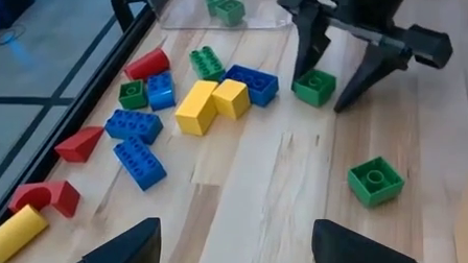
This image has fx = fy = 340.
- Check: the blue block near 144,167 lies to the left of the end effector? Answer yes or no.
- yes
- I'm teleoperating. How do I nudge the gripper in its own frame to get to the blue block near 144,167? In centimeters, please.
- left: 8 cm, down: 6 cm and forward: 24 cm
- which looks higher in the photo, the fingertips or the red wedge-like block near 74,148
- the red wedge-like block near 74,148
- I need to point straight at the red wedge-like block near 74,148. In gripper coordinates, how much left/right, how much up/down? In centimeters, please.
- left: 17 cm and down: 5 cm
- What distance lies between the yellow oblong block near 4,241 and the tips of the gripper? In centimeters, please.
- about 31 cm
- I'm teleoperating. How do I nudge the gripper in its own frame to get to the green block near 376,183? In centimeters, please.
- right: 13 cm, down: 4 cm and forward: 16 cm
